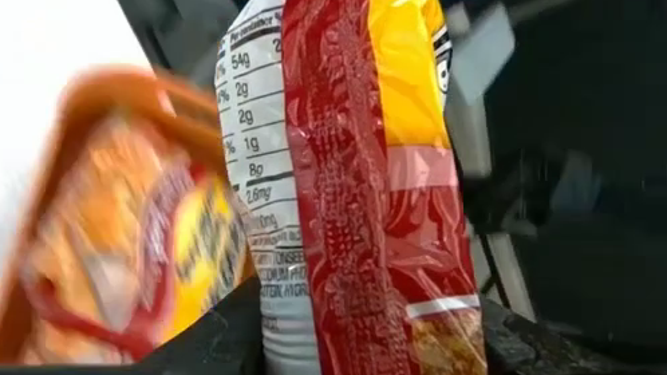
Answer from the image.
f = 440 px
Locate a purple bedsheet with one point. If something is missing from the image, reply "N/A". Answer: N/A
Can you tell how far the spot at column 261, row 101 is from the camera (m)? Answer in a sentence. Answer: The spot at column 261, row 101 sits about 0.07 m away.
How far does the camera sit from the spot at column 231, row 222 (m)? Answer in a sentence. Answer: That's 0.26 m.
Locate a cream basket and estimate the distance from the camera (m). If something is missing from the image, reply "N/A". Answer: N/A
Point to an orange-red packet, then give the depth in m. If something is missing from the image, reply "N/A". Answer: column 362, row 157, 0.06 m
